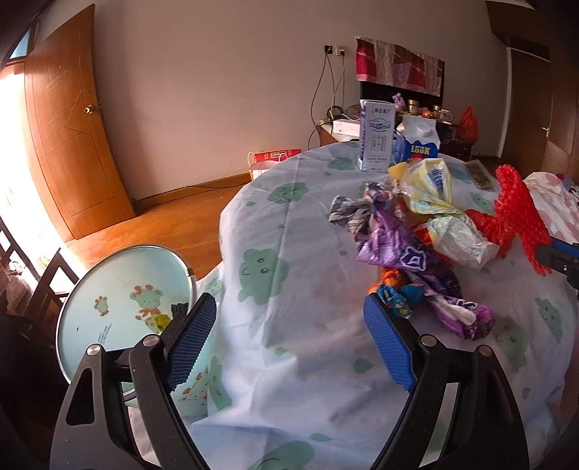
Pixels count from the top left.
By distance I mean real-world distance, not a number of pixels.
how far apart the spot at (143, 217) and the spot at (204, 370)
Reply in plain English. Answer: The spot at (143, 217) and the spot at (204, 370) sit about 1.71 m from each other.
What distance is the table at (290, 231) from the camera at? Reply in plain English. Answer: The range from the camera to the table at (290, 231) is 0.25 m.
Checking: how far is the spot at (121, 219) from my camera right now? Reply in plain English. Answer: The camera sees the spot at (121, 219) at a depth of 1.47 m.
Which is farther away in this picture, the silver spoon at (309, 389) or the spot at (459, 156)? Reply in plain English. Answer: I can't answer that: there isn't a silver spoon in the photo.
